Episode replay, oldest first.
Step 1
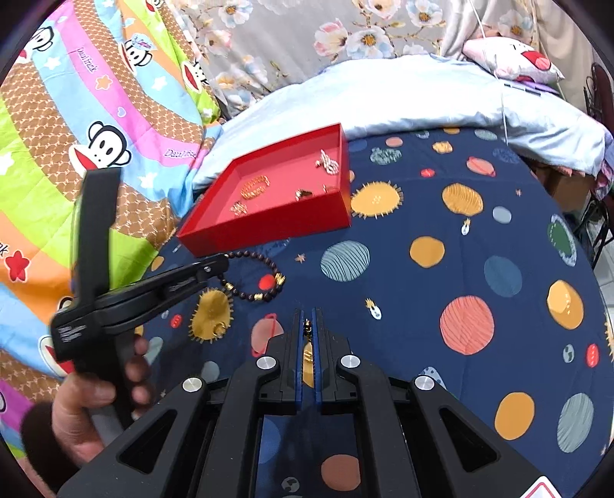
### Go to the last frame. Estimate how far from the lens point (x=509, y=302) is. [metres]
about 0.138 meters

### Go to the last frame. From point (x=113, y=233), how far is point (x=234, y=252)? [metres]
about 0.330 meters

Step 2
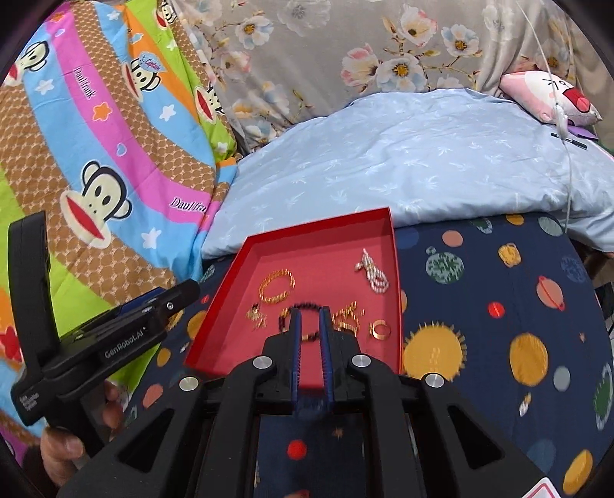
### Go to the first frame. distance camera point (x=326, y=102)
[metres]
about 0.579 meters

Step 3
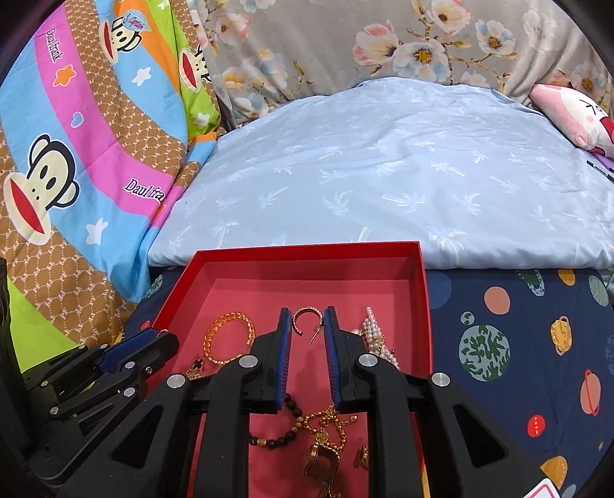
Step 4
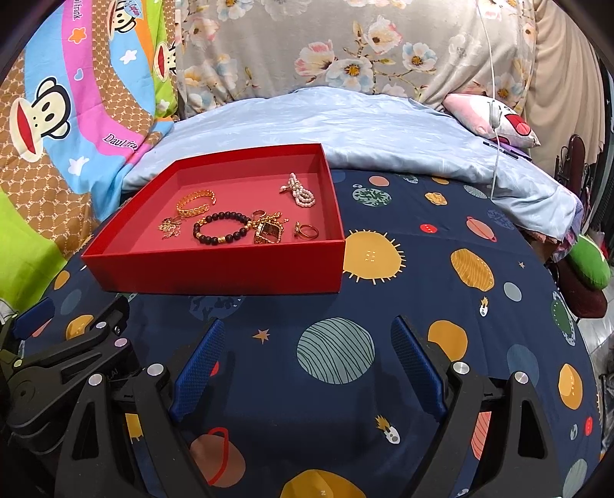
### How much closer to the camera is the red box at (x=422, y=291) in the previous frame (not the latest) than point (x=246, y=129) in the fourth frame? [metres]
0.334 meters

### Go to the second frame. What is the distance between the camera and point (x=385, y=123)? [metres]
about 0.670 meters

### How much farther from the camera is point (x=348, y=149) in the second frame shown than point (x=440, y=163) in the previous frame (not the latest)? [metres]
0.291 meters

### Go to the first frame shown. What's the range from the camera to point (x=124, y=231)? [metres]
about 0.404 meters

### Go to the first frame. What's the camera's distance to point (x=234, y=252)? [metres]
about 0.311 meters

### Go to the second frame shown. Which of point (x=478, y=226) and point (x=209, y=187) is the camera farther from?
point (x=209, y=187)

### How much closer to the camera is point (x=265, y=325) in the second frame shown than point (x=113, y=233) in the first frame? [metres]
0.076 meters

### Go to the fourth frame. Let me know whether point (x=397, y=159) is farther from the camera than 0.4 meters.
no

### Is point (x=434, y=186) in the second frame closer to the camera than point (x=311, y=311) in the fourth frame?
no

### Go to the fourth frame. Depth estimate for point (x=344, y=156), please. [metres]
about 0.339 meters

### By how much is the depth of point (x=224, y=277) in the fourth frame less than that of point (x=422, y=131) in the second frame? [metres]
0.374 meters

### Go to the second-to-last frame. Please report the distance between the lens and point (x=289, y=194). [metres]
about 0.320 meters

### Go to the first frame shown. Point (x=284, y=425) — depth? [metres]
about 0.147 meters

